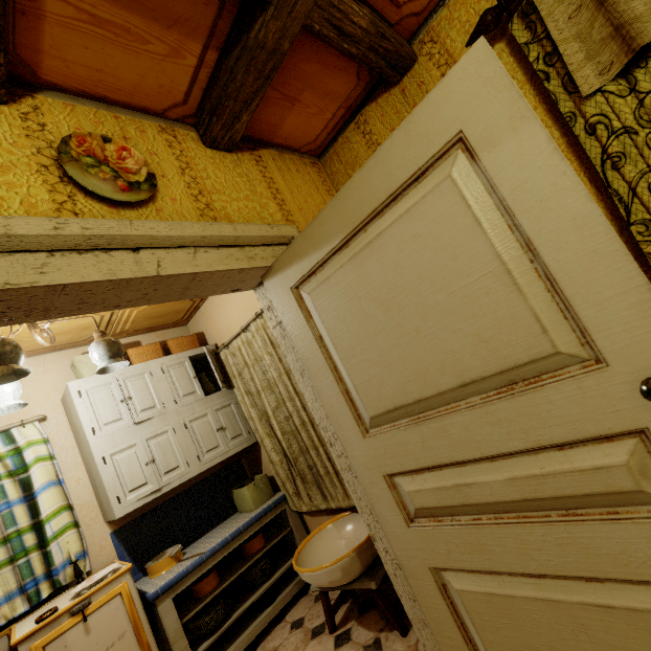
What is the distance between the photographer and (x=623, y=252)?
0.72 metres

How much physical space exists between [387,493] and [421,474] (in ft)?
0.61

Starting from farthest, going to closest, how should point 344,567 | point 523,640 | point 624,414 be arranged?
point 344,567, point 523,640, point 624,414

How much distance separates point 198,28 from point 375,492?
6.24 ft

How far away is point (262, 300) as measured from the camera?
64.3 inches

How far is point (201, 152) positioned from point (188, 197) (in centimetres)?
32

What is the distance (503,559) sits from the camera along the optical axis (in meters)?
1.04

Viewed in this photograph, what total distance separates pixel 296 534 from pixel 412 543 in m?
2.22

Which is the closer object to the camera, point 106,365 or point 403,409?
point 403,409

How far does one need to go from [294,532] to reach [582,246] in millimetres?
3280

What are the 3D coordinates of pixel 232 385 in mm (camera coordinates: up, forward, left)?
(-609, 3373, 929)

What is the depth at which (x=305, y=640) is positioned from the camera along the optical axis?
2370 mm

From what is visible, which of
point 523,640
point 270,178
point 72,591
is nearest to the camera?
point 523,640

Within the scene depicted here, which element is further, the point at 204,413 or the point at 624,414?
the point at 204,413

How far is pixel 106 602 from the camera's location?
213 cm

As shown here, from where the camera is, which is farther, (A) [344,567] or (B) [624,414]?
(A) [344,567]

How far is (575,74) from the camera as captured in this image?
1.22 m

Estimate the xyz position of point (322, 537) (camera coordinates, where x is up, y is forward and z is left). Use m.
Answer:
(-1.67, 2.62, 0.02)

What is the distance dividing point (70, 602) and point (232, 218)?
8.53ft

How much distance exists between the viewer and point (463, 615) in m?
1.20

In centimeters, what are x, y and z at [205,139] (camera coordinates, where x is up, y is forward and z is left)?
(87, 160, 56)

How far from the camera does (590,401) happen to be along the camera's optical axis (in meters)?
0.81

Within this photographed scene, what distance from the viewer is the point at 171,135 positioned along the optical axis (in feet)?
4.94
